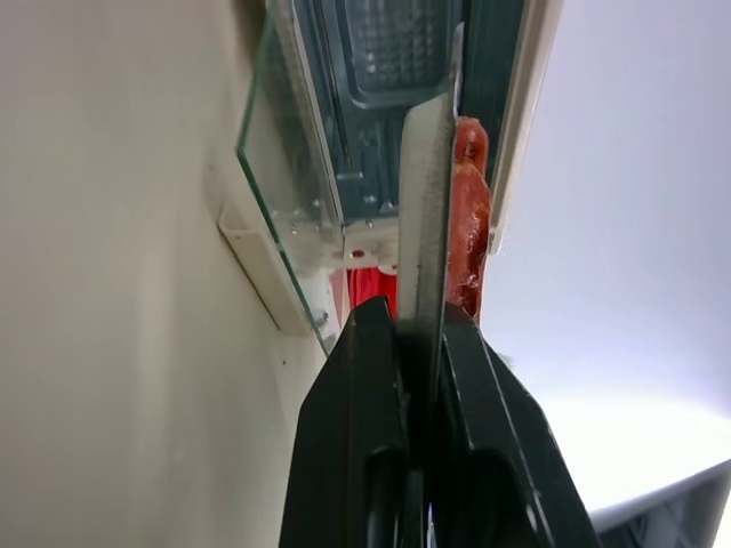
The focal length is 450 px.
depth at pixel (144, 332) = 6.2 in
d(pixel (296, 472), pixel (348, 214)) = 16.0 in
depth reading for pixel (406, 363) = 2.8 in
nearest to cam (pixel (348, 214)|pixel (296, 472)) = pixel (296, 472)
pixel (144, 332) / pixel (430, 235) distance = 5.0 in
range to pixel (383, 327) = 2.9 in
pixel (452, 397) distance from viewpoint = 2.4 in
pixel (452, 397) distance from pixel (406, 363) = 0.4 in
